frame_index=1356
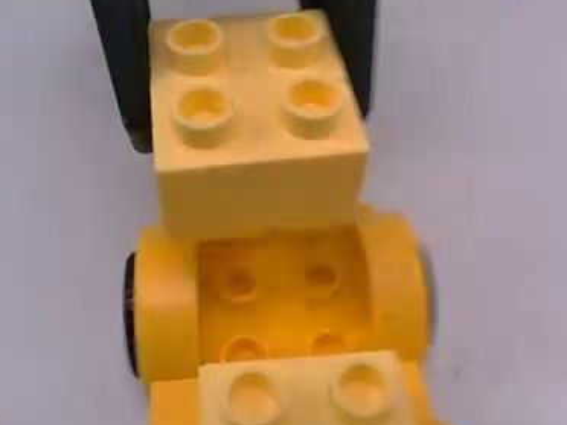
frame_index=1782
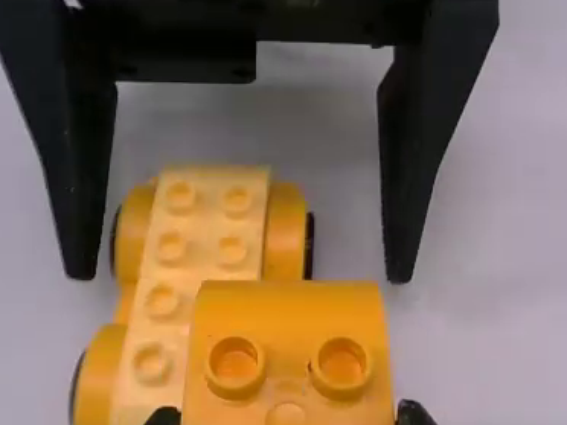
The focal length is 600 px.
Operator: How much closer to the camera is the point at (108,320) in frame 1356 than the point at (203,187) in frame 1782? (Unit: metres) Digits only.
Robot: 0.032
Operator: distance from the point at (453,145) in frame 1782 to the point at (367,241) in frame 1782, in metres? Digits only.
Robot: 0.057
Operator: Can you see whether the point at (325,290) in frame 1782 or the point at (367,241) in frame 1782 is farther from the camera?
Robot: point at (367,241) in frame 1782
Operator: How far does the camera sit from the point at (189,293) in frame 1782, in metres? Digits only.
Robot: 0.156
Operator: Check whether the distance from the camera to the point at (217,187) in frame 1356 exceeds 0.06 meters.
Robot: yes
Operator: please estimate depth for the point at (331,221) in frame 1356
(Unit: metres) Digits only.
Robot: 0.102
